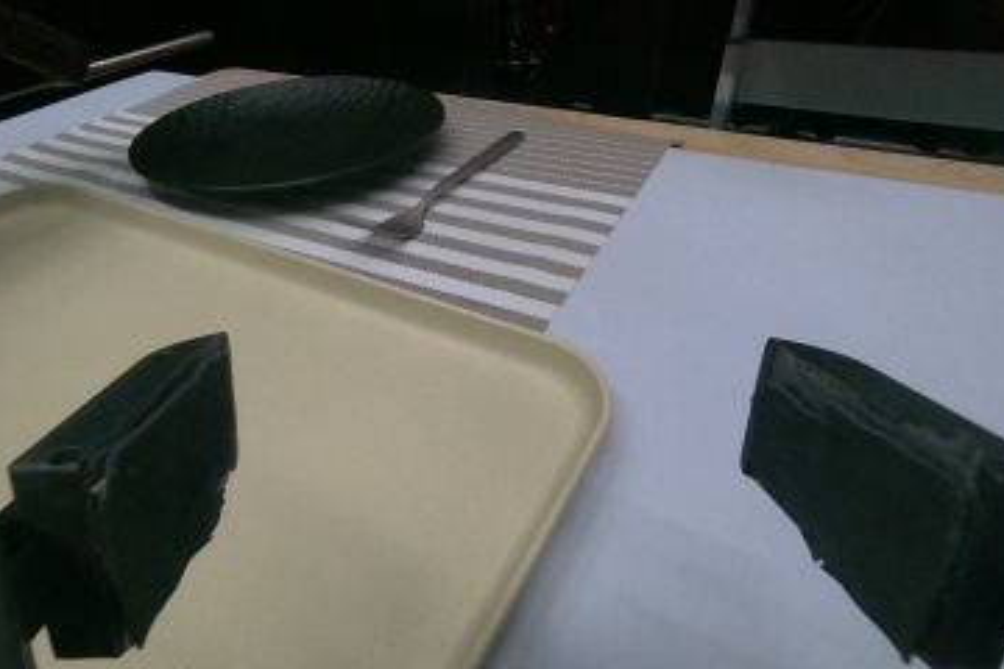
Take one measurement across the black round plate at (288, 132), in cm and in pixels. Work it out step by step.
True size ≈ 20.3 cm
Edge pixels: (129, 156), (441, 111)
Apparent size = sqrt((441 - 129)^2 + (156 - 111)^2) = 315 px
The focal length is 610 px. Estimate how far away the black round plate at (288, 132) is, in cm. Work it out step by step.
Distance = focal length * true size / apparent size = 610 * 20.3 / 315 = 39.3 cm
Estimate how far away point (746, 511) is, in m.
0.180
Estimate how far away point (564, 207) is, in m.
0.336
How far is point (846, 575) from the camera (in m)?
0.076
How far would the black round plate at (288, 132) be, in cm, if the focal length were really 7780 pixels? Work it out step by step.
Distance = focal length * true size / apparent size = 7780 * 20.3 / 315 = 501.4 cm
